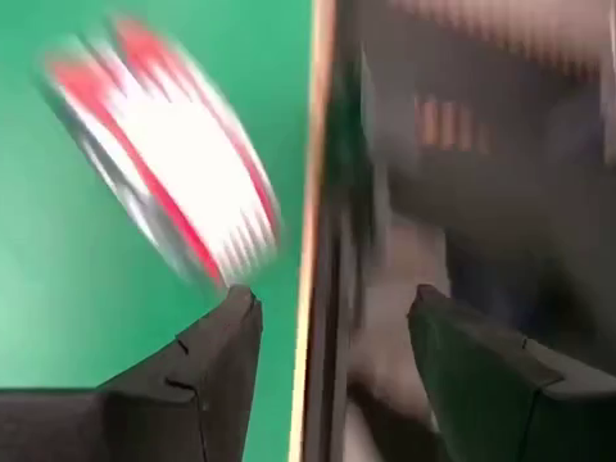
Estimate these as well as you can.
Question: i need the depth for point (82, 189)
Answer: 17.6 cm.

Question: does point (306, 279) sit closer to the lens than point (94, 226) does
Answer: No.

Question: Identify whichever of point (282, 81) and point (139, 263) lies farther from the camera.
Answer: Point (282, 81).

